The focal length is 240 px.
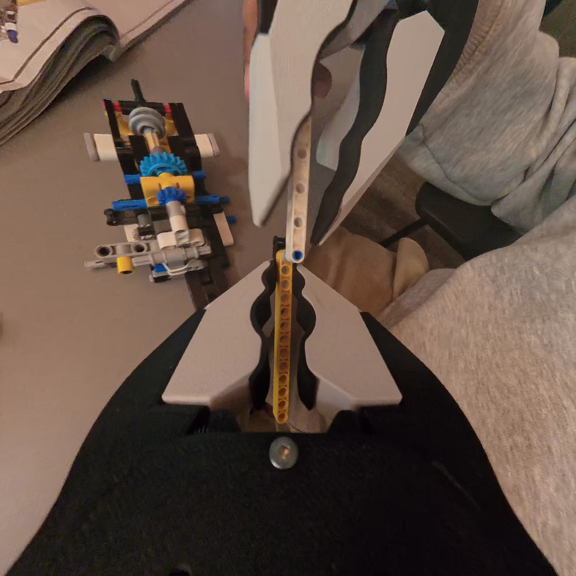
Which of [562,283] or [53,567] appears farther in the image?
[562,283]

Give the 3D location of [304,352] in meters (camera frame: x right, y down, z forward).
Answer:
(0.005, 0.021, 0.078)

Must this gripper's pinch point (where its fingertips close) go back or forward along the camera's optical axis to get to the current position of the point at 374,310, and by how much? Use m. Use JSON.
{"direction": "forward", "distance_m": 0.090}

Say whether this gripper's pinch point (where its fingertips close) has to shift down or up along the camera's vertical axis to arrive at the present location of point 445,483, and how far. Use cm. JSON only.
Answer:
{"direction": "down", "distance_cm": 5.2}

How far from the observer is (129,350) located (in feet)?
0.474

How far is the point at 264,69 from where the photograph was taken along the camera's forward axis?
0.085 m

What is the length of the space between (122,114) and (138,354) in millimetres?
146

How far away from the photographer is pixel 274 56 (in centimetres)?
8.2

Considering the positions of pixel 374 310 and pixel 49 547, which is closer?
pixel 49 547

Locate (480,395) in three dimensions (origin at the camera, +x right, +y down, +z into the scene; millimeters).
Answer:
(112, 63, 140)

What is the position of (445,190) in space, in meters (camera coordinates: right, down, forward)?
(0.182, -0.113, 0.281)

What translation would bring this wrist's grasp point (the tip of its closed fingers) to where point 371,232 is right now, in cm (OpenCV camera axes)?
(43.0, -27.1, 109.4)

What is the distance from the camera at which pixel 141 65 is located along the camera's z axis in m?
0.193

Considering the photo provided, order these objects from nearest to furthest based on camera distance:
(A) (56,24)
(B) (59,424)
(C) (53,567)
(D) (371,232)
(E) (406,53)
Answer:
(C) (53,567) < (E) (406,53) < (B) (59,424) < (A) (56,24) < (D) (371,232)

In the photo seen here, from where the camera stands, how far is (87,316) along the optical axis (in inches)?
5.56

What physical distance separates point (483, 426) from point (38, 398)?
23.7 centimetres

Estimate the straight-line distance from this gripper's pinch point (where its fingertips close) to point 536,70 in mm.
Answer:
244

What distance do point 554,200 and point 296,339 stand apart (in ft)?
0.923

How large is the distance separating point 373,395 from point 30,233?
0.652ft

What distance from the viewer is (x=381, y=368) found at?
0.073 meters

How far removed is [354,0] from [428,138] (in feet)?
0.597

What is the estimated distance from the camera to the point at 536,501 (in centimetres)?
11.0

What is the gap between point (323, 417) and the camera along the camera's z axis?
19.2cm

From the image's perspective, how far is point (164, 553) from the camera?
0.125 ft

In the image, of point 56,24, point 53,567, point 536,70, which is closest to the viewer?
point 53,567

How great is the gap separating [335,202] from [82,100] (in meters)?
0.200

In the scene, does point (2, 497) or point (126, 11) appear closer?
point (2, 497)
